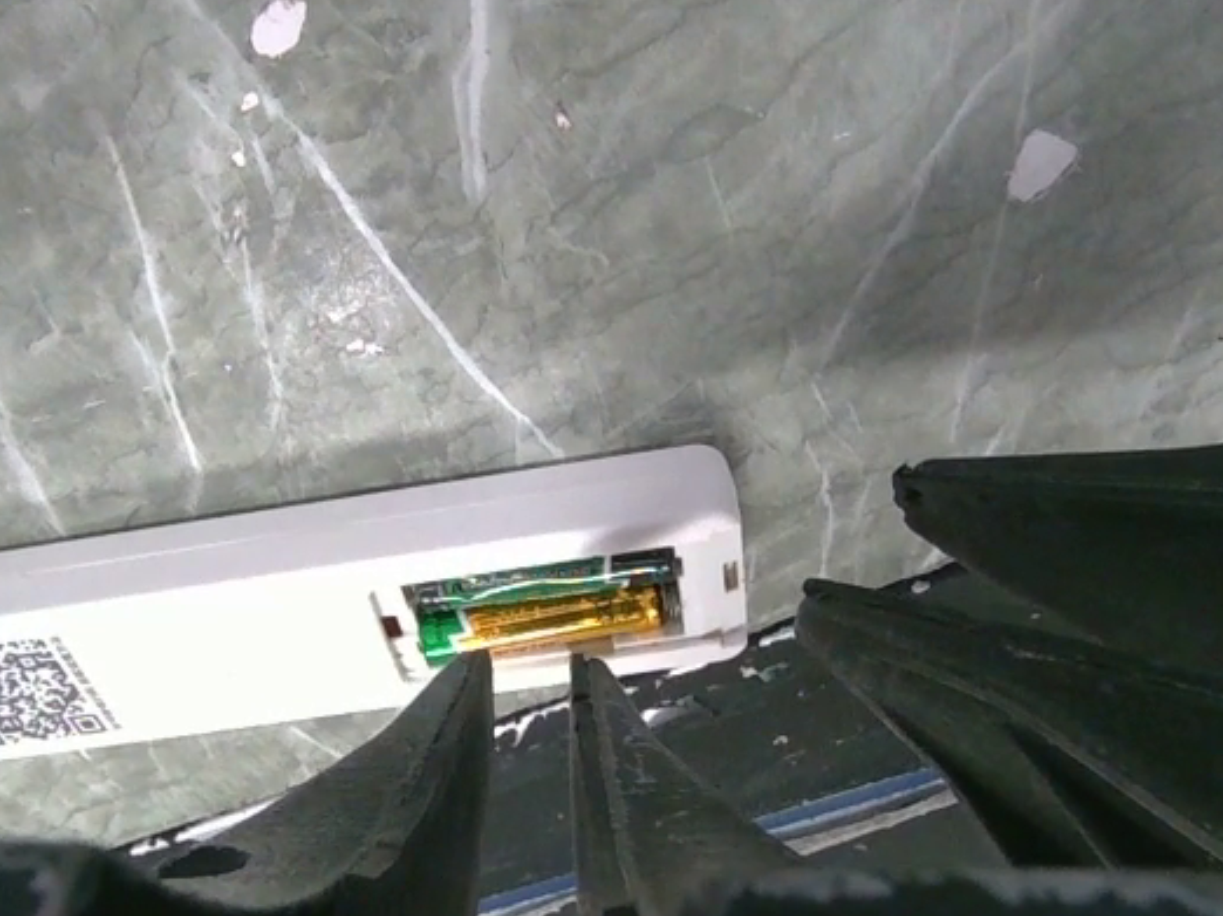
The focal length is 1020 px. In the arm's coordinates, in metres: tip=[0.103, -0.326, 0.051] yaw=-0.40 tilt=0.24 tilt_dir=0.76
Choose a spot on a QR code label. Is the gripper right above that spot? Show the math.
QR code label: at (12, 687)
Going straight down, the gripper lands at: (522, 578)
Error right in the image ≈ -0.089 m
Error up in the image ≈ -0.020 m
Image right, in the arm's axes = (cos(yaw), sin(yaw)) = (cos(-0.40), sin(-0.40)) = (0.921, -0.389)
Image up, in the arm's axes = (-sin(yaw), cos(yaw)) = (0.389, 0.921)
Move = error right × image right + error up × image up = -0.089 × (0.921, -0.389) + (-0.020) × (0.389, 0.921) = (-0.090, 0.016) m
New position = tip + move = (0.103, -0.326) + (-0.090, 0.016) = (0.013, -0.310) m
Distance to move = √((-0.090)² + 0.016²) = 0.091 m
Lined up (within 0.02 m)? 0.091 ≥ 0.02, so no
